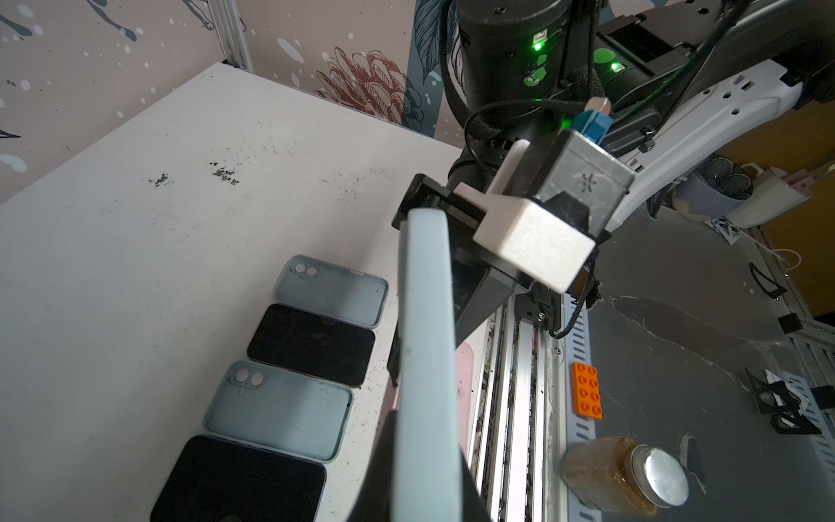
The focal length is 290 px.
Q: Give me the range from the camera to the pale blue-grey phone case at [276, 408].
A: about 34 cm
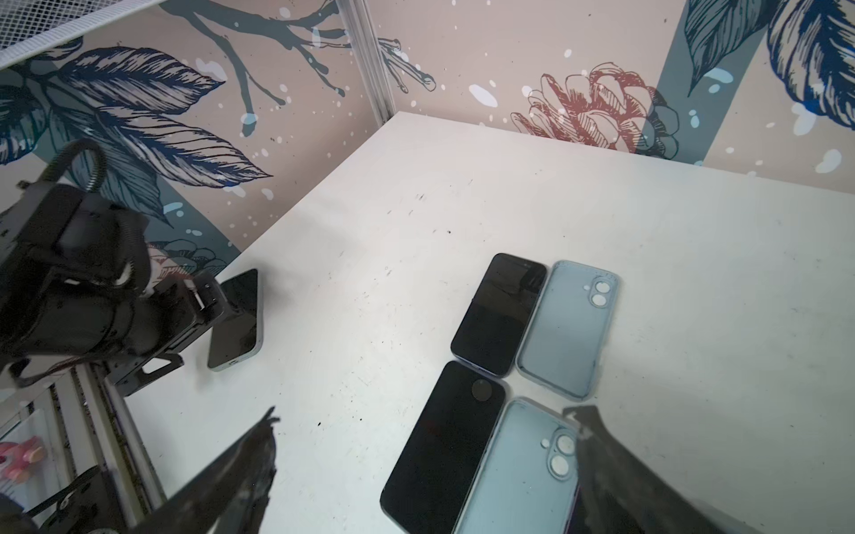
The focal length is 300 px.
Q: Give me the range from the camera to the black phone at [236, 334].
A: about 43 cm
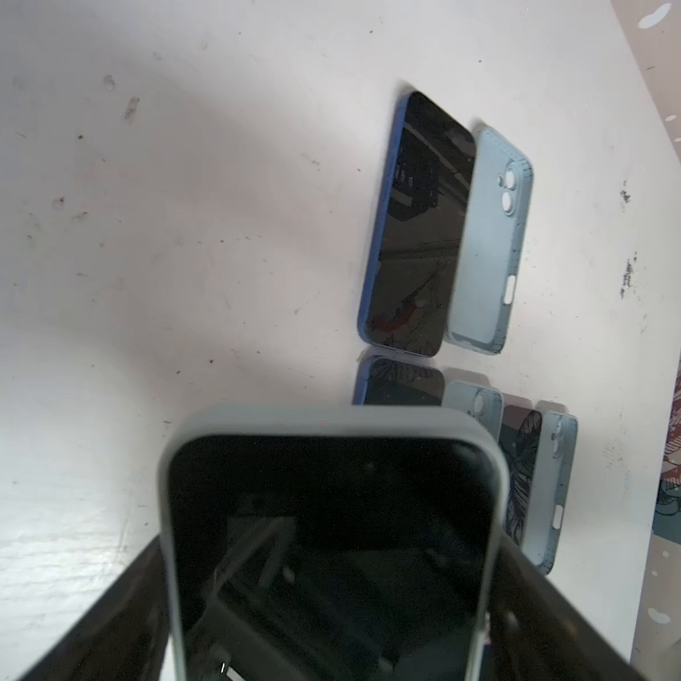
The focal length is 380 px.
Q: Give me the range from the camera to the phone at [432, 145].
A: about 25 cm
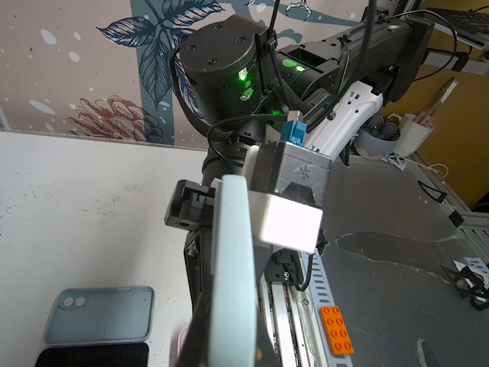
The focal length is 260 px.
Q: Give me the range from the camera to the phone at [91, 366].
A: about 35 cm
